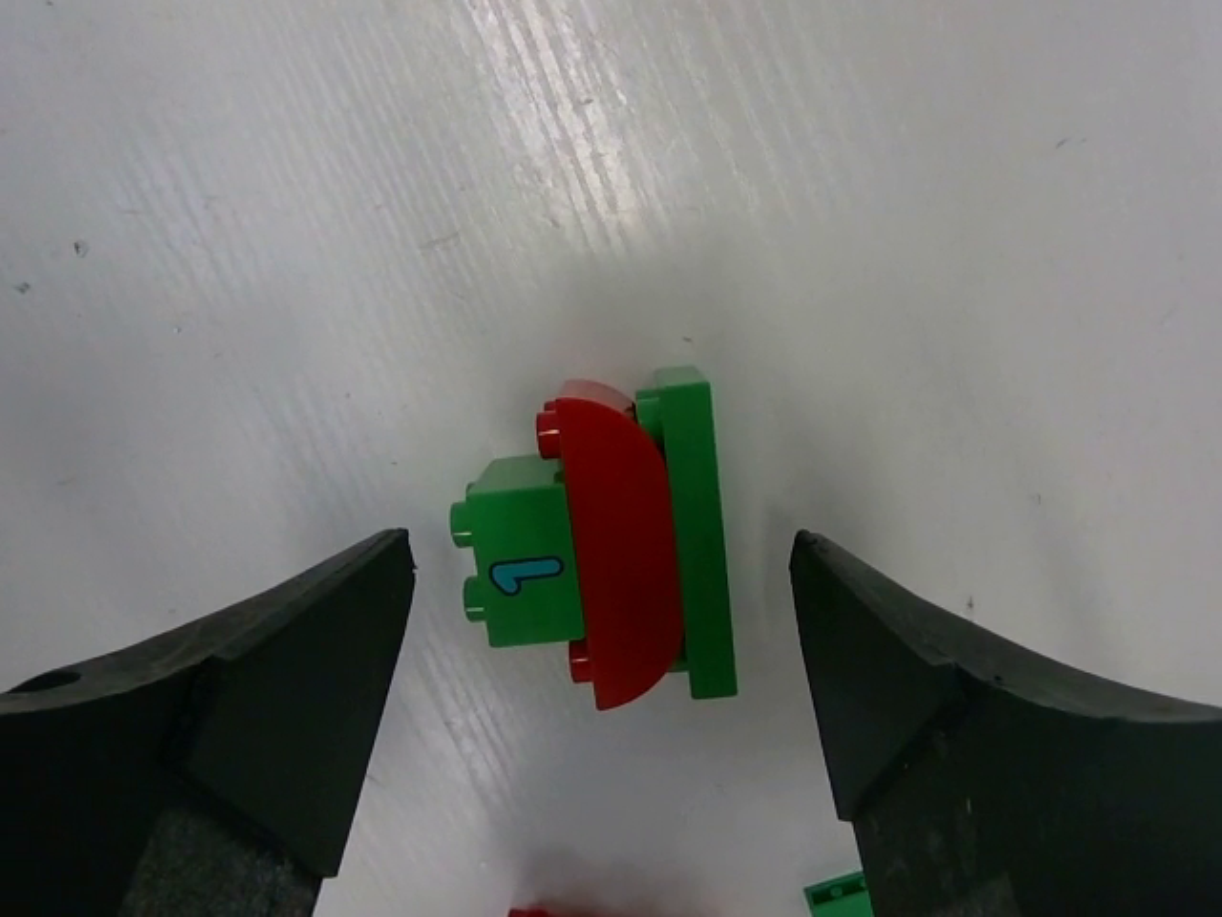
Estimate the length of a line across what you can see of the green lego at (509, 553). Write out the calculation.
Physical size ≈ 1.9 cm
Edge pixels: (476, 558), (572, 544)
Size in pixels = √((572 − 476)² + (558 − 544)²) = 97 px
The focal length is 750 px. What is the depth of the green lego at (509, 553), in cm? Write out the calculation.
Depth = focal length × physical size / size in pixels = 750 × 1.9 / 97 = 14.7 cm
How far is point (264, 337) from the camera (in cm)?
16.3
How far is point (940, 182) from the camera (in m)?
0.158
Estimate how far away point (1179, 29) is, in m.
0.153
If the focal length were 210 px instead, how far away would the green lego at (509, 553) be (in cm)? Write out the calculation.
Depth = focal length × physical size / size in pixels = 210 × 1.9 / 97 = 4.1 cm
